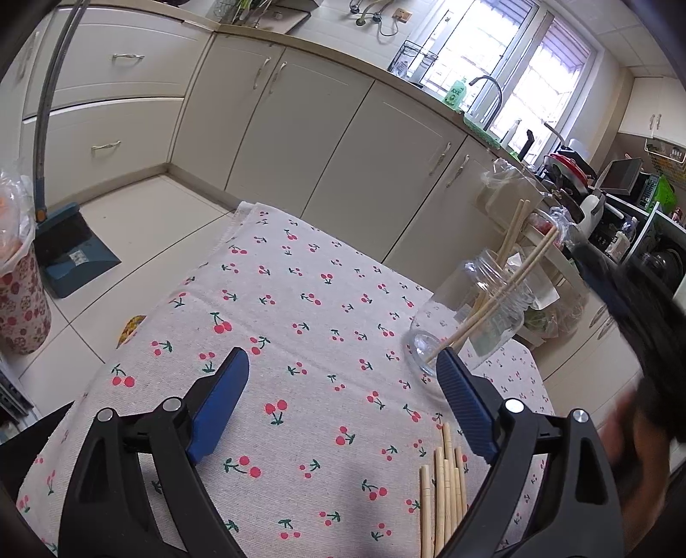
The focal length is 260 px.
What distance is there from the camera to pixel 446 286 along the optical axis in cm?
22.5

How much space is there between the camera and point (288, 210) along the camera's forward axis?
40.59 inches

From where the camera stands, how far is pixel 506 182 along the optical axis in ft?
2.235

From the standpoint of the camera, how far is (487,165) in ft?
2.532

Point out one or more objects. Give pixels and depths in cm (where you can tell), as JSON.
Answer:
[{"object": "flowered bin", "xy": [22, 296]}, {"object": "cherry-print tablecloth", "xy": [300, 301], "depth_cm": 22.4}, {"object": "clear glass jar", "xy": [467, 318]}, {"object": "long handle", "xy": [43, 128]}]

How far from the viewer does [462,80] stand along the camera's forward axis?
1.051m

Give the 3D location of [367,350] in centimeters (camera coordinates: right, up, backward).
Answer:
(2.3, -6.0, -22.1)

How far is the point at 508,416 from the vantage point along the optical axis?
0.204 ft

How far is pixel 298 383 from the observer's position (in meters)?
0.163

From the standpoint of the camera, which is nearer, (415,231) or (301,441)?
(301,441)

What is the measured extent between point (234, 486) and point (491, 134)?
5.672 feet

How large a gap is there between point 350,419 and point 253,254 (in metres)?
0.164

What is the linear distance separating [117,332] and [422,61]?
179.2 centimetres

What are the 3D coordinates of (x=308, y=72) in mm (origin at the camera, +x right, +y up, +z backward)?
(-115, 742, -731)

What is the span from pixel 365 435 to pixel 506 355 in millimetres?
307

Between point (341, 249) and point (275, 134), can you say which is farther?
point (275, 134)

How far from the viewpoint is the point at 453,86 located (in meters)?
1.054

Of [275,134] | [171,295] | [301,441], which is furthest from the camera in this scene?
[275,134]
